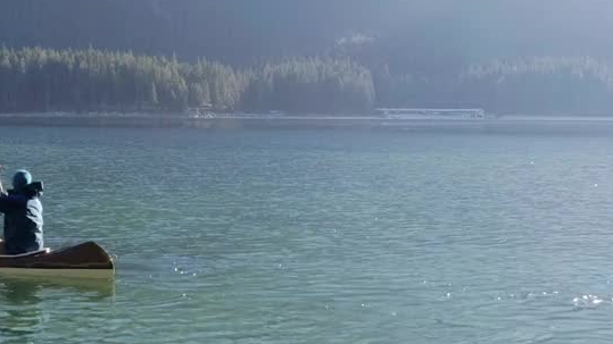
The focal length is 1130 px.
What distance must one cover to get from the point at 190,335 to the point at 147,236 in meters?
18.9

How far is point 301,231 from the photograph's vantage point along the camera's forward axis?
48.6 meters

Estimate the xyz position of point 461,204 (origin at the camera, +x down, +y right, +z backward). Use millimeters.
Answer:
(1837, 8366, -62764)

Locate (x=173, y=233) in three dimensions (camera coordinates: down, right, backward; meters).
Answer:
(2.52, -5.47, -46.05)

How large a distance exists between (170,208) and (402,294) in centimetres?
2559

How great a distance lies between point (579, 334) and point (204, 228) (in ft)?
75.9

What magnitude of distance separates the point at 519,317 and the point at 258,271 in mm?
9612

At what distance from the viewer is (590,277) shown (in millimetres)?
36890

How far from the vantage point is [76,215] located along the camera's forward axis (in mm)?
52157

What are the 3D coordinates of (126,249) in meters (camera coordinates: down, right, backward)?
(2.82, -6.56, -40.76)

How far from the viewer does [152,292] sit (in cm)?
3193

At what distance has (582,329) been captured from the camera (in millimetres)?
28386

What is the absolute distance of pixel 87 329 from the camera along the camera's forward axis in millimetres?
26658

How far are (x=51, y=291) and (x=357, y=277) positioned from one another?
9831 mm

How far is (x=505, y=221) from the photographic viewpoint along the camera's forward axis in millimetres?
53828

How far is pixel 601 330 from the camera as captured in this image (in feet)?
92.9

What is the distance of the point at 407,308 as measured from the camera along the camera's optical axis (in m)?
30.7
